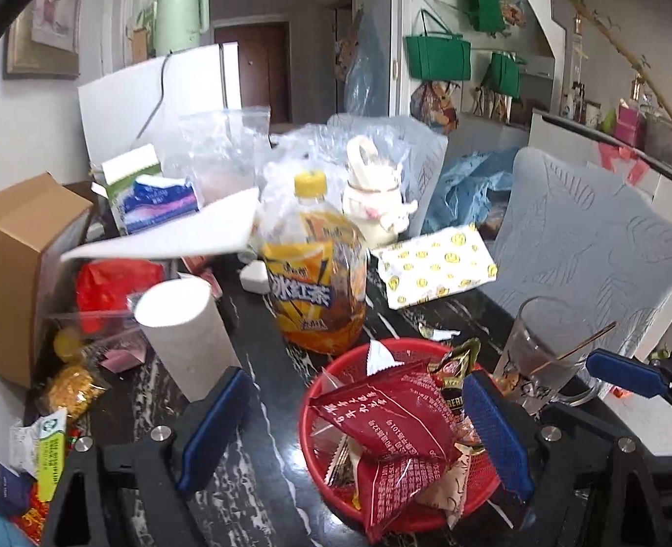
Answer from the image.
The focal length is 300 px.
**Question:** At what distance from the camera does the iced tea bottle at pixel (314, 270) appear (cm)?
**Answer:** 27.0 centimeters

**Question:** Length of the straight line joining the dark tabletop at pixel (256, 511) and the iced tea bottle at pixel (314, 270) (cm)?
**Answer:** 22.9 centimeters

**Question:** Measure how far the spot at pixel (340, 505) and the spot at pixel (421, 526) are from each other. I need it in cm.
**Answer:** 5.9 centimeters

**Question:** What depth would a depth sensor at the camera report for the spot at pixel (259, 63) (cm)?
**Answer:** 290.8 centimeters

**Question:** Let me know the depth of the spot at pixel (406, 330). I need it in cm.
**Answer:** 37.3 centimeters

**Question:** Measure the straight-line distance from the spot at pixel (160, 313) to the spot at pixel (406, 330). I need it in cm.
**Answer:** 28.5 centimeters

**Question:** If I drew a straight line from the spot at pixel (498, 216) to the spot at pixel (169, 112), how long would it be (cm)?
**Answer:** 161.4 centimeters

